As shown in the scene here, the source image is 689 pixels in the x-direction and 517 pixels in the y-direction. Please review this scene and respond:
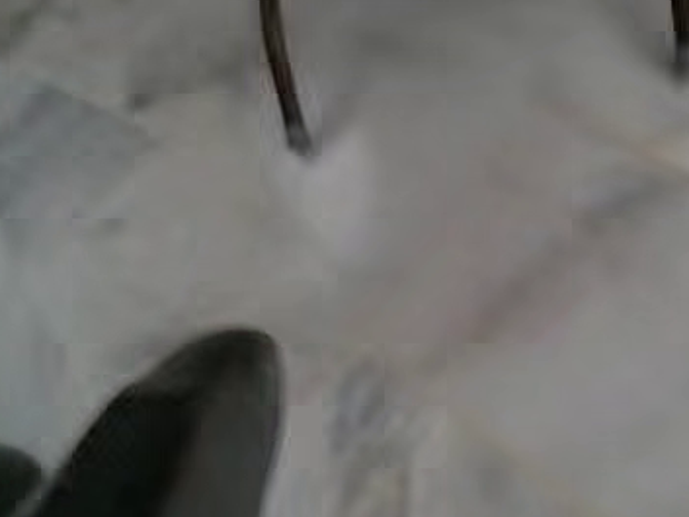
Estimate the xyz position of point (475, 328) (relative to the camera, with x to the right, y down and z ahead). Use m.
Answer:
(0.122, 0.067, 0.731)

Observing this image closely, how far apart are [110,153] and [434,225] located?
420 millimetres

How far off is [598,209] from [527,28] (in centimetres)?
23.1

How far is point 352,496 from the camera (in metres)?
0.718

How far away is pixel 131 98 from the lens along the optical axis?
3.296ft

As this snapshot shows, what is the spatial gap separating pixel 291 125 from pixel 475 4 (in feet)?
0.784

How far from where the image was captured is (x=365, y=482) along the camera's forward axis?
0.717 metres

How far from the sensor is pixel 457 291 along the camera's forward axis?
29.77 inches

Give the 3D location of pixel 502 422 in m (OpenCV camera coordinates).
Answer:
(0.139, 0.146, 0.683)

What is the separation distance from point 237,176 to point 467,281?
0.989 feet

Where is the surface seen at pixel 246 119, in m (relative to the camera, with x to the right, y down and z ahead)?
(-0.107, -0.153, 0.929)

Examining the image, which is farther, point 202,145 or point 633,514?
point 202,145

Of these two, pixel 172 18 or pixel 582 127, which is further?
pixel 172 18

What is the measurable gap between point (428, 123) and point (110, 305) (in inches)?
15.96

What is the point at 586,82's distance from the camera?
0.790 metres

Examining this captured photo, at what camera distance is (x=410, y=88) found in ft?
2.849

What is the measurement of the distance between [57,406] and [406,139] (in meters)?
0.480

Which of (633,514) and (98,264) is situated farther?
(98,264)

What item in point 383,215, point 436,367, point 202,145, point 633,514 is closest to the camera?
point 633,514

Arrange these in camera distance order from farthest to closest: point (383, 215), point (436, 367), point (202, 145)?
point (202, 145)
point (383, 215)
point (436, 367)

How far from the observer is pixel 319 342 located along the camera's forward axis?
31.43 inches

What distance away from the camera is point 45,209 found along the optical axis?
1005 mm

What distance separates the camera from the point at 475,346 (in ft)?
2.371
